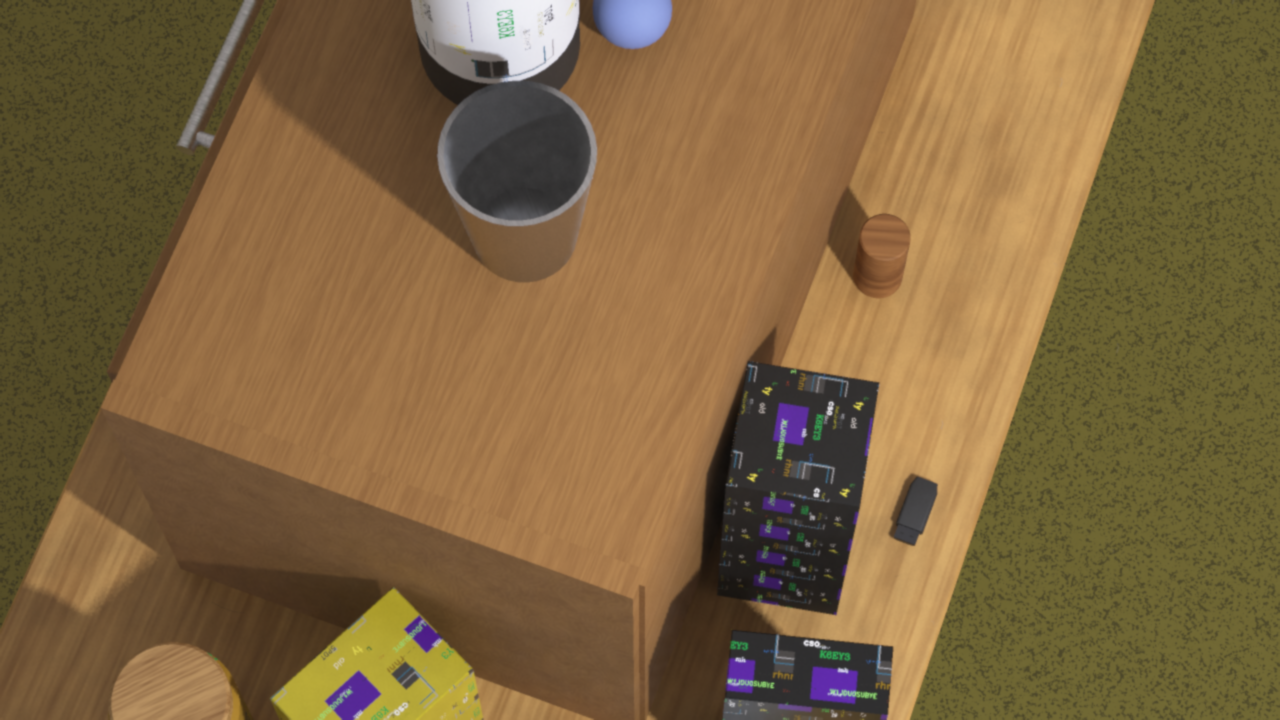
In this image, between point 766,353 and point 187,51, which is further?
point 187,51

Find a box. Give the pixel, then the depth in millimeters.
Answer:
(795, 486), 1674 millimeters

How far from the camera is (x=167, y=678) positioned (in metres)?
1.714

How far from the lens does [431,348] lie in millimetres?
1621

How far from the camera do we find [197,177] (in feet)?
5.497

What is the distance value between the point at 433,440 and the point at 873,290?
427mm

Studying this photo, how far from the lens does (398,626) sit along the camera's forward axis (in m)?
1.709

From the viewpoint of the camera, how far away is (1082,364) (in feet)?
9.643

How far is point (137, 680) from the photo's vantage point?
1714mm

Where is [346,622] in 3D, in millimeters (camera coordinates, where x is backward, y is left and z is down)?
(-1857, 176, 158)

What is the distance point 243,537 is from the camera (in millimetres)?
1755

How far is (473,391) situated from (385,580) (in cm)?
16.6

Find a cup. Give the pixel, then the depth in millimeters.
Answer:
(519, 175), 1636 millimeters

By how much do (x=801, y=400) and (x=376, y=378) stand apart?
23.9 cm

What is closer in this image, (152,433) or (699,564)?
(152,433)

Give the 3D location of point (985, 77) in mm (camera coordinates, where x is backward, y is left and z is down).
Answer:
(-2002, -224, -183)

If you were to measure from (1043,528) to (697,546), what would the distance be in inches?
45.05

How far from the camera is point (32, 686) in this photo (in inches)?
73.32

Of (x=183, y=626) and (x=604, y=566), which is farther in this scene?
(x=183, y=626)
